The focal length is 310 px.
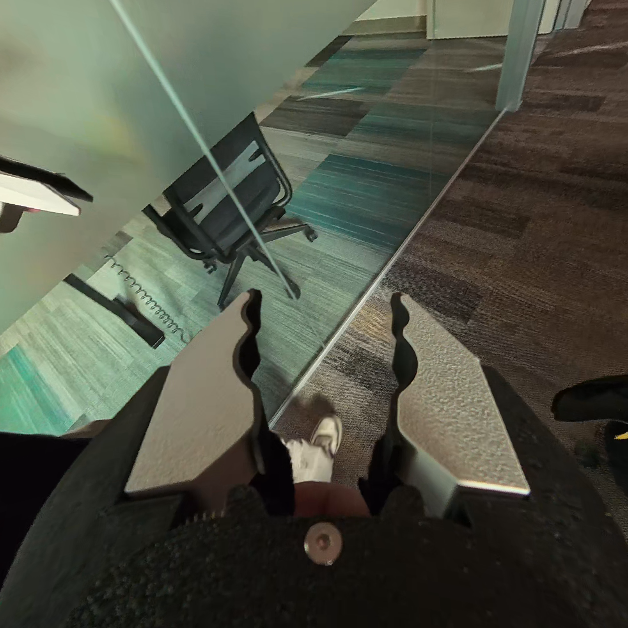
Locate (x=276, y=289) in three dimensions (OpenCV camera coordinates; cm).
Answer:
(-18.7, -12.4, 168.4)

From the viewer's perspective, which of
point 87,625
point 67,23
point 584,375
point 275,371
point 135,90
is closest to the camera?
point 87,625

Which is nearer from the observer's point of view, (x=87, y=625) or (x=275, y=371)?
(x=87, y=625)

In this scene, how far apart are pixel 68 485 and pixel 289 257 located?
69.25 inches

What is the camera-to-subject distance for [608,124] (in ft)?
5.280

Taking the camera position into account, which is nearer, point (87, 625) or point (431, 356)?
point (87, 625)

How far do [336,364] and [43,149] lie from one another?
1093 mm

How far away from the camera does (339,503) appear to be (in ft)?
1.110

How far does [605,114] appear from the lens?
165.5 cm

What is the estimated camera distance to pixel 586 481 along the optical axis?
2.28 inches

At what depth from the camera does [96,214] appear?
556mm

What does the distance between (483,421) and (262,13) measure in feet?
2.721

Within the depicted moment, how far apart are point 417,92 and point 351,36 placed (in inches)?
57.43

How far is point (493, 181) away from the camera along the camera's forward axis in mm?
1640

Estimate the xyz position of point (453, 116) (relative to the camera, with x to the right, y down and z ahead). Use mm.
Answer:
(913, -1265, 2037)

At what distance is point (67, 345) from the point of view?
1949mm

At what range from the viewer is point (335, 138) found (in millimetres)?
2308

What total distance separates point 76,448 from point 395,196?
1.814m

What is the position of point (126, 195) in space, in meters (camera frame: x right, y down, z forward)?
(-0.324, -0.206, 0.580)

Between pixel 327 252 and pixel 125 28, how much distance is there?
1.278m

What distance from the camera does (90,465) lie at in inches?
2.61

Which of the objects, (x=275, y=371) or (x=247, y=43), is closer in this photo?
(x=247, y=43)

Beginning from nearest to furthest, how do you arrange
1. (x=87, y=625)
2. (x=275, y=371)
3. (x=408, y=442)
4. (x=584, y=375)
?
(x=87, y=625), (x=408, y=442), (x=584, y=375), (x=275, y=371)
